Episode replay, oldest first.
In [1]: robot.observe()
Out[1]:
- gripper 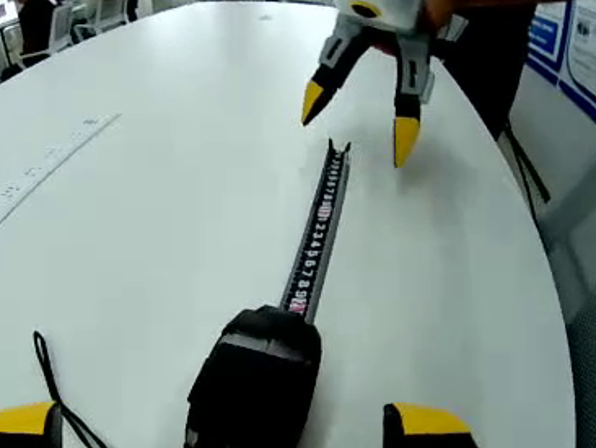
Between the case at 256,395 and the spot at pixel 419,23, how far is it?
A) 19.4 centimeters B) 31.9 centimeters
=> B) 31.9 centimeters
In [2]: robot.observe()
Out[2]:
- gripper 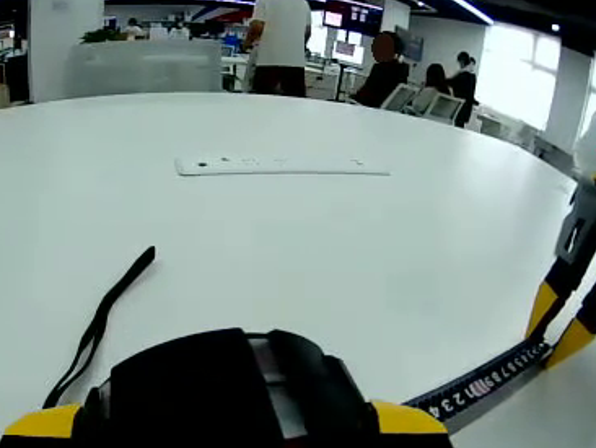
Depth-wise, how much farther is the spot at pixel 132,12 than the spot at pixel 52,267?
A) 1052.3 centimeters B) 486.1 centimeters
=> B) 486.1 centimeters
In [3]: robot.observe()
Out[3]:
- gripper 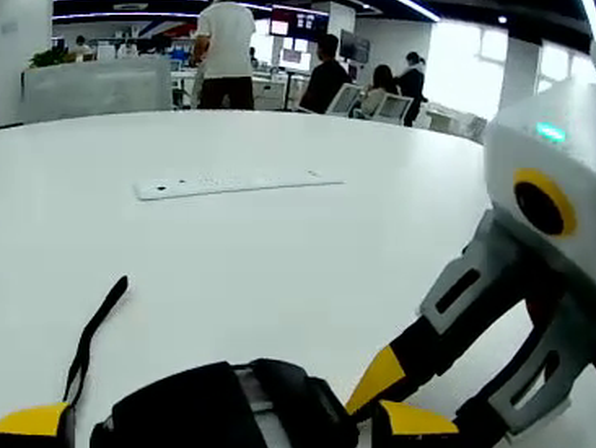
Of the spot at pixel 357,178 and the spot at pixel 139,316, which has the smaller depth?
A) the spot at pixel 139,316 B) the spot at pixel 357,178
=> A) the spot at pixel 139,316
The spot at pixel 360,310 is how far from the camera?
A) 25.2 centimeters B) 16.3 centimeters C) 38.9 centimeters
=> A) 25.2 centimeters
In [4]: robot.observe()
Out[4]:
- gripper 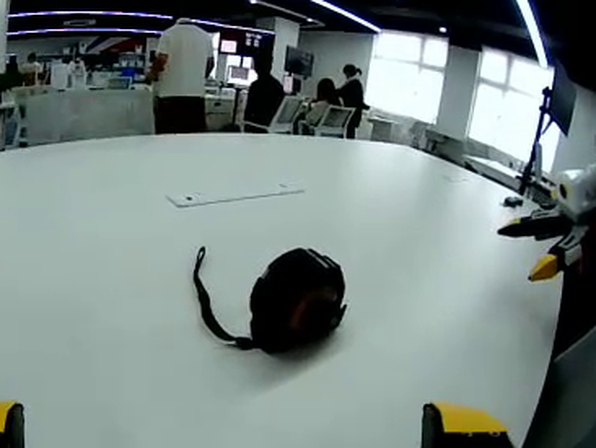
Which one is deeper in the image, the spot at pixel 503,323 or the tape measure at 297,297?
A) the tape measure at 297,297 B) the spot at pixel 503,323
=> B) the spot at pixel 503,323
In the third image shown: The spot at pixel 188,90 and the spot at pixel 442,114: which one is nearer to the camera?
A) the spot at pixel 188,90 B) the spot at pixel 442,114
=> A) the spot at pixel 188,90
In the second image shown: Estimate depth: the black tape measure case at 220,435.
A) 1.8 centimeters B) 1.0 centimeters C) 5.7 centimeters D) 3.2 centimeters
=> C) 5.7 centimeters
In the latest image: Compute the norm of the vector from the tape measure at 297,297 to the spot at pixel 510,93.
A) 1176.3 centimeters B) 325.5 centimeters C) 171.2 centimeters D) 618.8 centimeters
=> D) 618.8 centimeters
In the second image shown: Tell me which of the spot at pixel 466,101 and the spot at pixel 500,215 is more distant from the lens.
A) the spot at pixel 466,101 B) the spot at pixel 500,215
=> A) the spot at pixel 466,101
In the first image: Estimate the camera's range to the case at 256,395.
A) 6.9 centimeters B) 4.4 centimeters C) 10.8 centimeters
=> C) 10.8 centimeters
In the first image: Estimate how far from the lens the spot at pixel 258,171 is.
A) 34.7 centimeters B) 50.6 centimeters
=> A) 34.7 centimeters
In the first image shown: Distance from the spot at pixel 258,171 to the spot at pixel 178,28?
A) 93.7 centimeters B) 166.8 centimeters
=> A) 93.7 centimeters
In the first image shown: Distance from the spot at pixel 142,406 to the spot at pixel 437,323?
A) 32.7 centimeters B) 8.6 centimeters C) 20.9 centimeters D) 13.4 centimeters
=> C) 20.9 centimeters
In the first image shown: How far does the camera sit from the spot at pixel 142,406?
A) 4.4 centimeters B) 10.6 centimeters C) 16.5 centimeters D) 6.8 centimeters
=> C) 16.5 centimeters
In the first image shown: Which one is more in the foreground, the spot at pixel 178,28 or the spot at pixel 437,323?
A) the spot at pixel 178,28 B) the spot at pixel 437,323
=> B) the spot at pixel 437,323
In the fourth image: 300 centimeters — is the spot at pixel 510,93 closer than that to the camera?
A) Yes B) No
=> B) No
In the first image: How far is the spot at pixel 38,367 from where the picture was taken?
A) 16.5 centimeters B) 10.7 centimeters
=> A) 16.5 centimeters
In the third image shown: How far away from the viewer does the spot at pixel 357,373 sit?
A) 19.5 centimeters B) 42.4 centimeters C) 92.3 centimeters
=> A) 19.5 centimeters
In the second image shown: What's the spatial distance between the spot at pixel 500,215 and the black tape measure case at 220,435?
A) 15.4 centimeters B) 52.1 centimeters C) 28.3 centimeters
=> B) 52.1 centimeters
